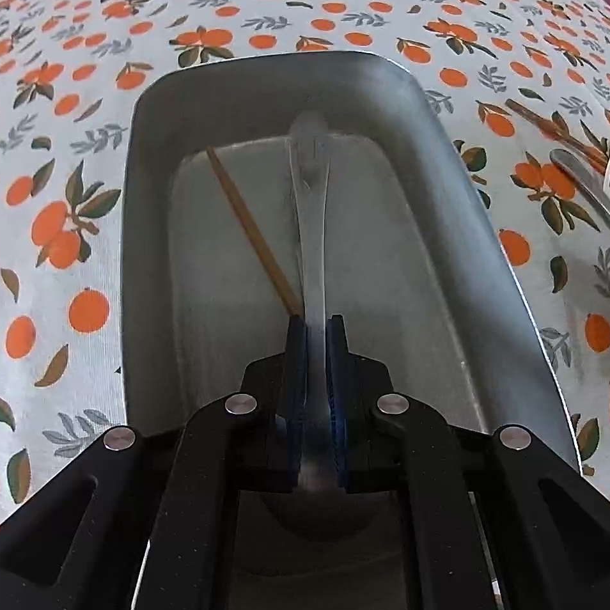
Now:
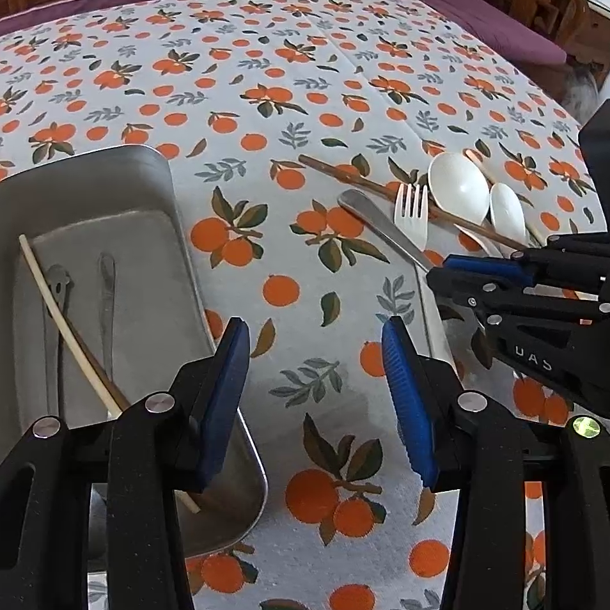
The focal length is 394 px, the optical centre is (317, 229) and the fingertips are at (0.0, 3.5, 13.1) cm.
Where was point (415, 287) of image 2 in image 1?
out of view
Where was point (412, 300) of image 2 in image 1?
out of view
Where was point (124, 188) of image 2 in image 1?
[335, 103]
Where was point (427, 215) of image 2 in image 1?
out of view
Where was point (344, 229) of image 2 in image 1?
[559, 189]
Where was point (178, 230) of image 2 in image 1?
[404, 159]
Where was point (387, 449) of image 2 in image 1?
[602, 428]
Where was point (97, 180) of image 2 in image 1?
[304, 86]
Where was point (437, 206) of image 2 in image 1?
out of view
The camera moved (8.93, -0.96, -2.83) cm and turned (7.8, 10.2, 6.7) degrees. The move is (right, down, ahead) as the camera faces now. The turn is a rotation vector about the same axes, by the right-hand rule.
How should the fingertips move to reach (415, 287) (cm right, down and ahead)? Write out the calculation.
Match in image 1: out of view, so can't triangulate
Depth ≈ 23.9 cm
Right of the camera ≈ 6.2 cm
Down from the camera ≈ 3.6 cm
Offset = (right, down, depth) − fingertips = (6.2, 3.6, 23.9) − (0.0, 3.5, 13.1) = (6.2, 0.1, 10.8) cm
Would the fingertips close on that exact spot? no
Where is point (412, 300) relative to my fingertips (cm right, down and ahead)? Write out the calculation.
Match in image 1: out of view, so can't triangulate
Depth ≈ 23.3 cm
Right of the camera ≈ 5.8 cm
Down from the camera ≈ 4.3 cm
Offset = (right, down, depth) − fingertips = (5.8, 4.3, 23.3) − (0.0, 3.5, 13.1) = (5.8, 0.8, 10.2) cm
Would the fingertips close on that exact spot? no
